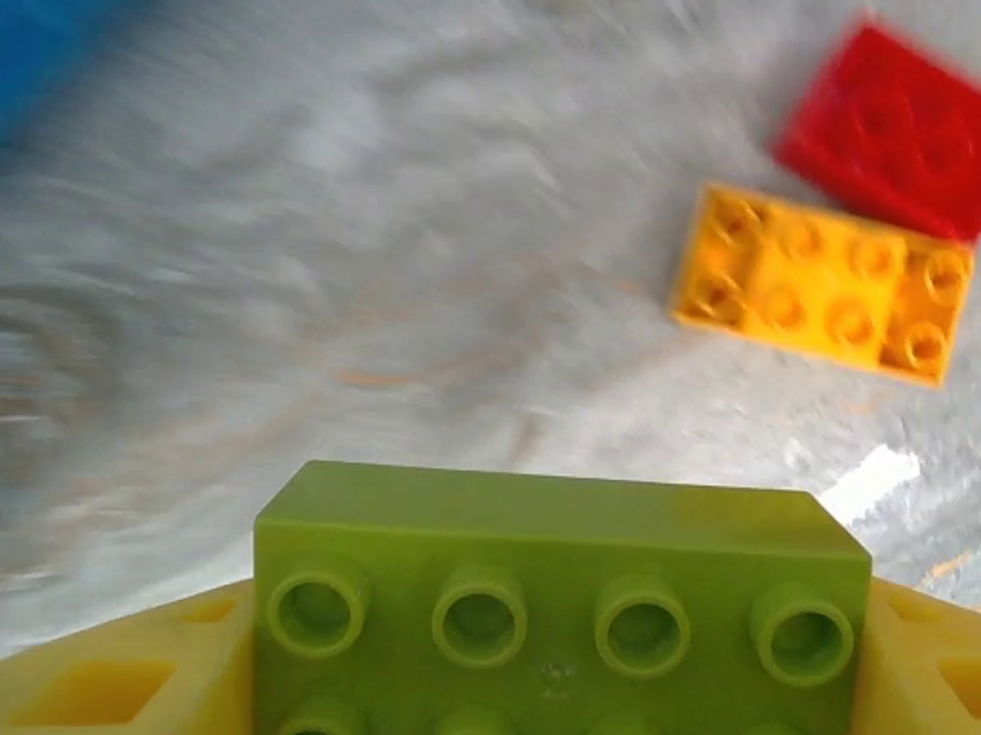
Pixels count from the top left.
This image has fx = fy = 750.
Prompt: Does the orange lego at x=854, y=292 have a width smaller than 0.7 inches? (Y/N)
Response: N

Prompt: Would you say the red lego at x=896, y=132 is closer to the viewer than the lime green brick at x=473, y=635, or farther from the viewer?
Response: farther

Prompt: Pretend the robot grabs the lime green brick at x=473, y=635 and brings it to the red lego at x=896, y=132. Does the gripper carry it left or right in the frame?
Response: right

Prompt: Which way, closer to the camera or farther from it, must the orange lego at x=854, y=292 be carried to arrive at the lime green brick at x=473, y=635?
Response: closer

